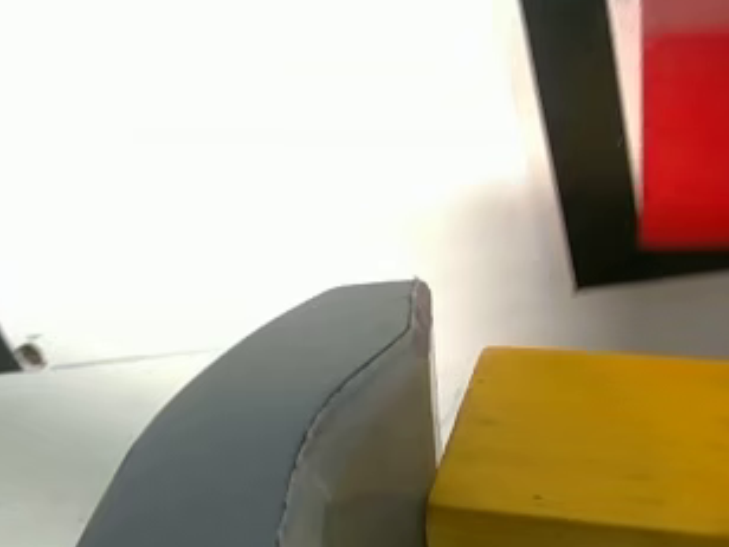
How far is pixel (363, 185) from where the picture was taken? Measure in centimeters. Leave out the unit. 23
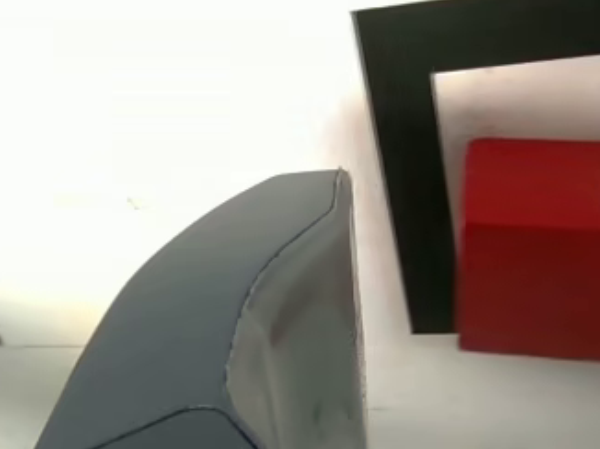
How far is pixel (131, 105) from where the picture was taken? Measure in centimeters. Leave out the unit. 21
